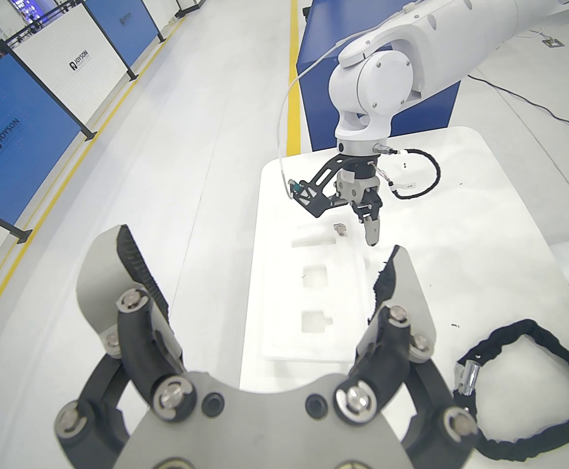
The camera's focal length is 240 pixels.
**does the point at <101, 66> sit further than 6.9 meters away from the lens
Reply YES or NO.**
NO

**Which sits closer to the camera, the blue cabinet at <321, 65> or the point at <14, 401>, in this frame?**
the blue cabinet at <321, 65>

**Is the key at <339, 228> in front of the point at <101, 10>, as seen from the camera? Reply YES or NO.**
YES

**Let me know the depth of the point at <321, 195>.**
0.36 meters

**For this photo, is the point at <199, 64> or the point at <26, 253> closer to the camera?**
the point at <26, 253>

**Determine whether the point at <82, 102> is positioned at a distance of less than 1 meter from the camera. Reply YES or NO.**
NO

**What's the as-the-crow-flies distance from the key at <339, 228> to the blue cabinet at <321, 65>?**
0.44 meters

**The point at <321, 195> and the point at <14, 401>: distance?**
2.10 meters

